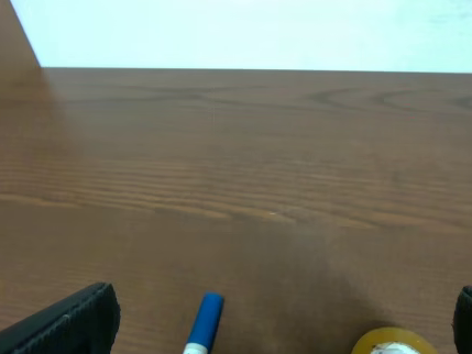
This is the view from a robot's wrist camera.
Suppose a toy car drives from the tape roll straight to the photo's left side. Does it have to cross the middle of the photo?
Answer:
yes
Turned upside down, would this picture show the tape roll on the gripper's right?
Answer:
no
